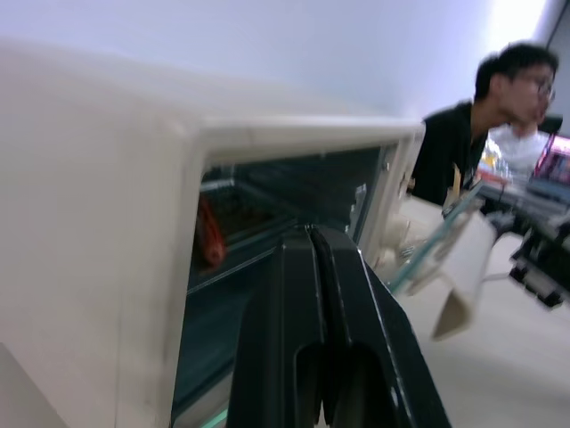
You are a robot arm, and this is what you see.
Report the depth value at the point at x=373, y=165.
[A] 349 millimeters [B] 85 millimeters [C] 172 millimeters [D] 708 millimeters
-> [A]
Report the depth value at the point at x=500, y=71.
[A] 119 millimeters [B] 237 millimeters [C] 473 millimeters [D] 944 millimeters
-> [D]
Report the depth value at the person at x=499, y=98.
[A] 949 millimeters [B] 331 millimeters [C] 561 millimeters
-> [A]
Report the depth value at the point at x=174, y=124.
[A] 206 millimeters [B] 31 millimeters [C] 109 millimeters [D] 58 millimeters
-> [C]
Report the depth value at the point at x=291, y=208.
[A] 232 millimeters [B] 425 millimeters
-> [B]
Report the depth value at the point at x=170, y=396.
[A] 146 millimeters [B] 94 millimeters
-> [A]
